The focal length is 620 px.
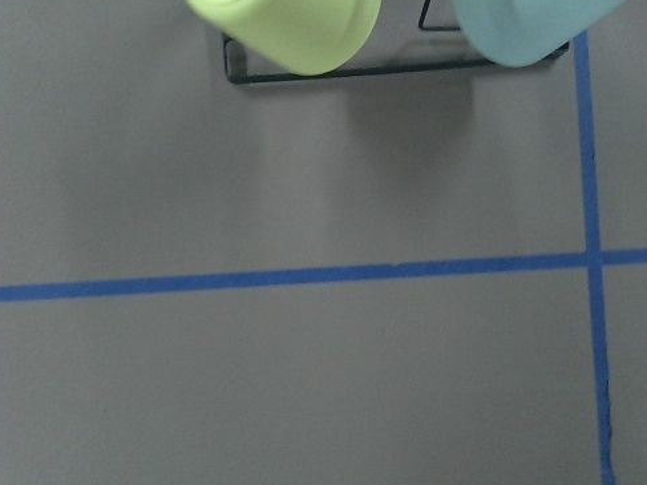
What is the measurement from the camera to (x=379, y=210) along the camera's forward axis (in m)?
0.41

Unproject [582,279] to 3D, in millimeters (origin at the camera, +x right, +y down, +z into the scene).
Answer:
(174, 25, 410)

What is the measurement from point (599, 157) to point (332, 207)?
185mm

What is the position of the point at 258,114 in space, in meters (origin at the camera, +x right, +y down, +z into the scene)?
(-0.043, -0.085, 0.411)

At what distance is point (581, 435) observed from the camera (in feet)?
1.34

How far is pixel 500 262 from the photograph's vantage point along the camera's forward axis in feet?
1.34

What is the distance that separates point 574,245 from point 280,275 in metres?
0.20

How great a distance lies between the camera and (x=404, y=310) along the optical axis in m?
0.41

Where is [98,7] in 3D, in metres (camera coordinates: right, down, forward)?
(-0.150, -0.157, 0.411)

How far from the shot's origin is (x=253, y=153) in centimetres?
41.0

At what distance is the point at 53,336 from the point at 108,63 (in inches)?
7.21

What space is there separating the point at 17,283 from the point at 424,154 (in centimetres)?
28.0

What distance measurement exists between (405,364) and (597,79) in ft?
0.77

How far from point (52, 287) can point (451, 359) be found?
26.6 cm

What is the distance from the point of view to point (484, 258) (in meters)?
0.41

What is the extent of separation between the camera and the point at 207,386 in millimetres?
409

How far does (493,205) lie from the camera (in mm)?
411

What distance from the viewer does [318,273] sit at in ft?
1.34
